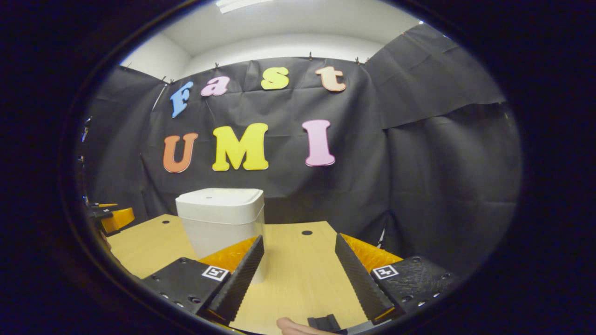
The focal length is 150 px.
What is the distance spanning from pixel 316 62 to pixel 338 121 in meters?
0.62

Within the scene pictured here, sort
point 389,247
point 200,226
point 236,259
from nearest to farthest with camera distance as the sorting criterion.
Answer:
point 236,259
point 200,226
point 389,247

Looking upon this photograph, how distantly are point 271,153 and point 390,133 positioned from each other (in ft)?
2.40

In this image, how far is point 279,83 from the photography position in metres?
0.83

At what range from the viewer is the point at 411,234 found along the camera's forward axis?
597 millimetres

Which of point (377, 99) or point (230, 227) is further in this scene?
point (377, 99)

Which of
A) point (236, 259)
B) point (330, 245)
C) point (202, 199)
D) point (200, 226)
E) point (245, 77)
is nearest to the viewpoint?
point (236, 259)

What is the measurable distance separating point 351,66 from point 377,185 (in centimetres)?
101.6

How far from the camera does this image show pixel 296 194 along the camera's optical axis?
832 mm

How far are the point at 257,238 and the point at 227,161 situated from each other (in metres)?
0.79

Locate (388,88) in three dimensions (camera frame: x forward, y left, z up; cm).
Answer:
(67.3, -56.7, 61.8)

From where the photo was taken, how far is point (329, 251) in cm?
50.2

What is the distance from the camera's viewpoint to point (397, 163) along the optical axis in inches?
28.50

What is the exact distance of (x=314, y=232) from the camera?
2.299 feet

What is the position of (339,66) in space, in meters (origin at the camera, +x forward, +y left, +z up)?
(0.812, -0.298, 0.917)

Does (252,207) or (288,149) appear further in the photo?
(288,149)

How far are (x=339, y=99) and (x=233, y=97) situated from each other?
70.5 cm

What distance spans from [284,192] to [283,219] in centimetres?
19.4

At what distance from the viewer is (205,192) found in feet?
1.15

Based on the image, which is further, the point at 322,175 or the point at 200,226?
the point at 322,175

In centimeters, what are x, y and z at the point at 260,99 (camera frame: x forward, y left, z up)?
(82.9, 25.7, 53.8)

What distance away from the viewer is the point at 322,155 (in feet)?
2.65

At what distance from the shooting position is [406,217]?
653 millimetres
